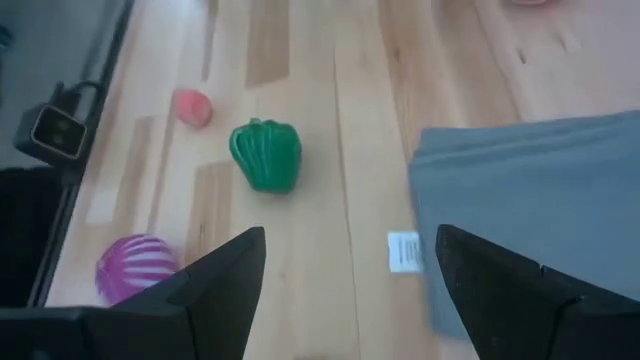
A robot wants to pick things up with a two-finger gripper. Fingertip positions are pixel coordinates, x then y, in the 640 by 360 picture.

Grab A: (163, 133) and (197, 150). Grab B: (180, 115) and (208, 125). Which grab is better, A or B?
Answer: B

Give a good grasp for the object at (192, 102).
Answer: [[172, 144], [224, 82]]

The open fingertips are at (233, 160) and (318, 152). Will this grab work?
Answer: Yes

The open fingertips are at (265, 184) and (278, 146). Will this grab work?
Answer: No

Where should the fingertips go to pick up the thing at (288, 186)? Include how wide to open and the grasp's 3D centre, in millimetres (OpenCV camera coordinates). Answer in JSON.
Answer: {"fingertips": [[241, 195], [310, 128]], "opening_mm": 73, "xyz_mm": [-34, -15, 250]}

